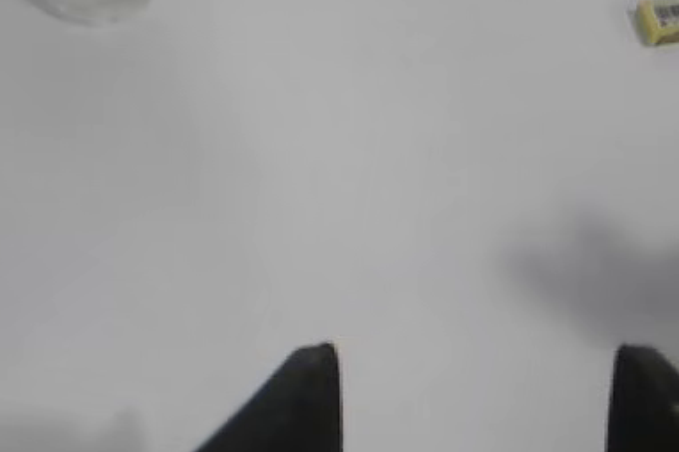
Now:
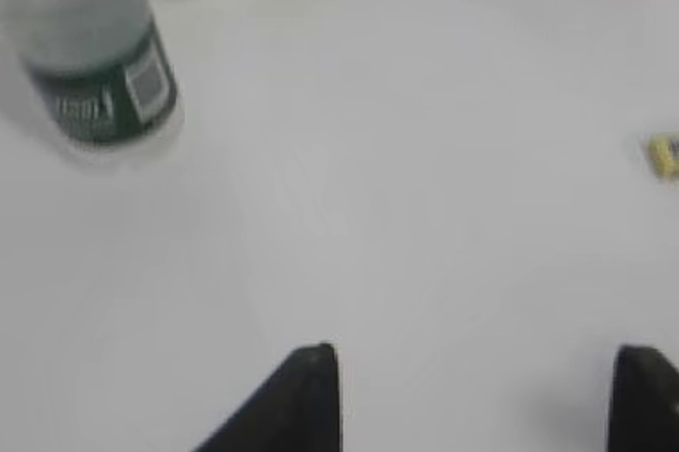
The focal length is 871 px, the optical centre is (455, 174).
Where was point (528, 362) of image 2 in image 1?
[508, 217]
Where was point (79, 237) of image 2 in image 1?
[55, 86]
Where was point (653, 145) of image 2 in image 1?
[640, 10]
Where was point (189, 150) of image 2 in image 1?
[167, 4]
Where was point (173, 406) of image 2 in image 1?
[153, 250]
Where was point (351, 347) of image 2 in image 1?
[331, 199]
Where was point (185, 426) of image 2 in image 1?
[165, 268]
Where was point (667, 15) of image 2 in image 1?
out of view
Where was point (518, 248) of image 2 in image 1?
[501, 109]
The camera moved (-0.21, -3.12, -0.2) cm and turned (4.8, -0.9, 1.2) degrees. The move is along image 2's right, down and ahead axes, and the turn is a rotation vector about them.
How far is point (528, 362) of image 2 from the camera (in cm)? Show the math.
Same point in image 1: (508, 217)
Lens distortion: small
With the camera's turn undone = (508, 217) rotated by (-4.8, 0.9, -1.2) degrees = (524, 289)
Disparity in y = 289 - 362 = -73 px
Pixels from centre = 289 - 174 = 115 px
Depth = (focal length * move down - pixels from centre * move ahead) / disparity = (871 * (-3.12) - 115 * (-0.2)) / (-73) = (-2717.52 - (-23)) / (-73) = -2694.52 / (-73) = 36.9 cm
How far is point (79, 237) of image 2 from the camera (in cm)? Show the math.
Same point in image 1: (55, 86)
Lens distortion: small
With the camera's turn undone = (55, 86) rotated by (-4.8, 0.9, -1.2) degrees = (72, 168)
Disparity in y = 168 - 237 = -69 px
Pixels from centre = 168 - 174 = -6 px
Depth = (focal length * move down - pixels from centre * move ahead) / disparity = (871 * (-3.12) - (-6) * (-0.2)) / (-69) = (-2717.52 - 1.2) / (-69) = -2718.72 / (-69) = 39.4 cm
